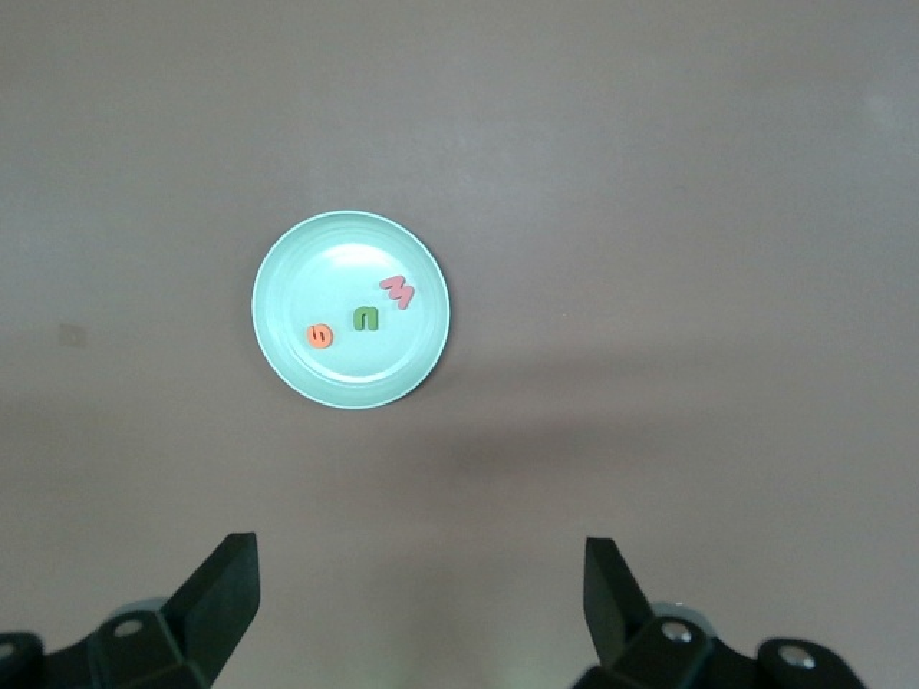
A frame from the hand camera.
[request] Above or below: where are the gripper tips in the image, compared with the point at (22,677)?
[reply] Above
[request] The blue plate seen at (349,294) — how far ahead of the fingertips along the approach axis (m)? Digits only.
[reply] 0.418
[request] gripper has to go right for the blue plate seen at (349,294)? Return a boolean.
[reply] False
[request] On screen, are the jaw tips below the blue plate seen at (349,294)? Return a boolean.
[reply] True
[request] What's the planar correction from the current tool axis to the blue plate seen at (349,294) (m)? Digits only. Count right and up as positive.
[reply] -0.102, 0.065
